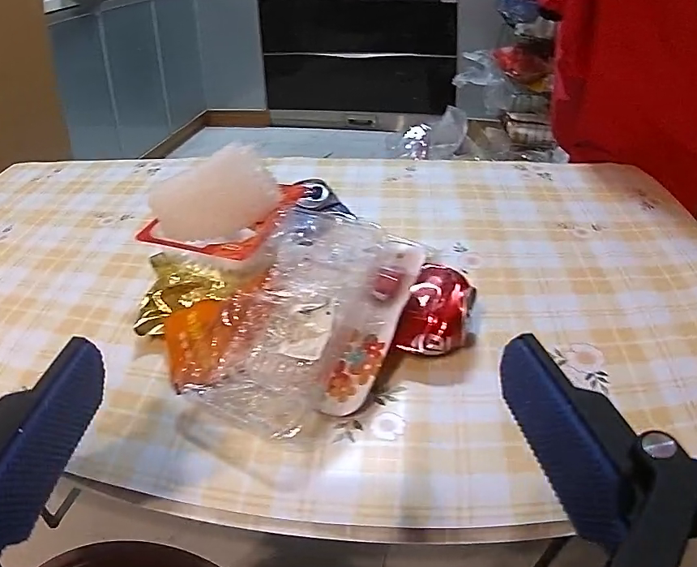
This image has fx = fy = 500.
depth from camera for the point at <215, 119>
231.6cm
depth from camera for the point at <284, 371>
37.2cm
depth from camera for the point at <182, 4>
188.2cm
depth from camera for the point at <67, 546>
69.3cm
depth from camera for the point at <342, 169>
73.6cm
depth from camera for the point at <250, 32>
204.3cm
